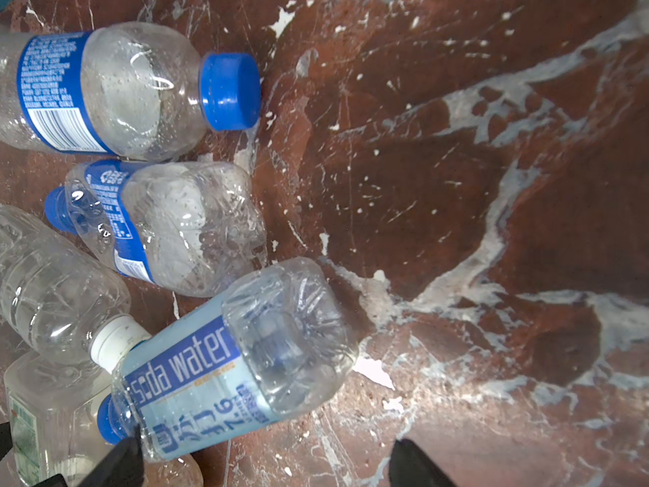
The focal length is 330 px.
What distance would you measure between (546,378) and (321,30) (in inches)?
6.31

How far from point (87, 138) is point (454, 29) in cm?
16.4

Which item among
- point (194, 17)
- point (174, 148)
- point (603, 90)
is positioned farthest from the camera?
point (194, 17)

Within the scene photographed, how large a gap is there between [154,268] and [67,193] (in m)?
0.09

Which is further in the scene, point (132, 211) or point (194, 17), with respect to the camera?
point (194, 17)

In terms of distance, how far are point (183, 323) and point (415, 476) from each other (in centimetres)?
9.7

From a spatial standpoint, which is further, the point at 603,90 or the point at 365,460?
the point at 365,460

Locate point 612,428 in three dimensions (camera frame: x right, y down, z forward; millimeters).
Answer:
(98, 61, 134)

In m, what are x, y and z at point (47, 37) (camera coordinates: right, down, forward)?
(-0.135, -0.095, 0.146)

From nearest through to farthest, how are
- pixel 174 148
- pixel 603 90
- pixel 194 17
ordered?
pixel 603 90
pixel 174 148
pixel 194 17

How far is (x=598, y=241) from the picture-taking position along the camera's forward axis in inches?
5.17

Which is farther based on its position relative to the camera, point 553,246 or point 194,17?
point 194,17

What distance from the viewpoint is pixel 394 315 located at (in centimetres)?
15.5

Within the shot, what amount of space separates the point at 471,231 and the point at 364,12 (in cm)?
9.5

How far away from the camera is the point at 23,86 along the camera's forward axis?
141 mm

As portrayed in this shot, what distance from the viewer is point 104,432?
0.17 metres

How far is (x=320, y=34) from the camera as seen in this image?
0.514 feet

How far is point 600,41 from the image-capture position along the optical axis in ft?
0.42

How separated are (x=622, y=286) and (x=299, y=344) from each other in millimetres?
108

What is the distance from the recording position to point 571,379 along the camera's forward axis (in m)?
0.14

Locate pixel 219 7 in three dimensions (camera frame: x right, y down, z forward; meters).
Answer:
(-0.055, -0.115, 0.173)

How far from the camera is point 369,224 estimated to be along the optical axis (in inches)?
6.13

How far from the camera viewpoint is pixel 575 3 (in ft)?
0.42
